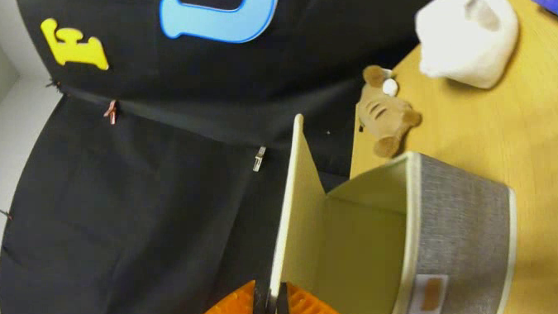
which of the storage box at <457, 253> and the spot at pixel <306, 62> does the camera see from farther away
The spot at pixel <306, 62> is the farther one.

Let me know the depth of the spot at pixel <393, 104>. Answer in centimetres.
It's about 50.9 centimetres away.

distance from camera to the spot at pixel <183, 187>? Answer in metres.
The depth is 1.030 metres.

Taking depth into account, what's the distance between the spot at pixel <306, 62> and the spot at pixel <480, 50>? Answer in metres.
Roughly 0.547 metres in a straight line.

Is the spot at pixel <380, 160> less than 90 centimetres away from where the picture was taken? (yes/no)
Yes

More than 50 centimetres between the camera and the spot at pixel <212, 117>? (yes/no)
Yes

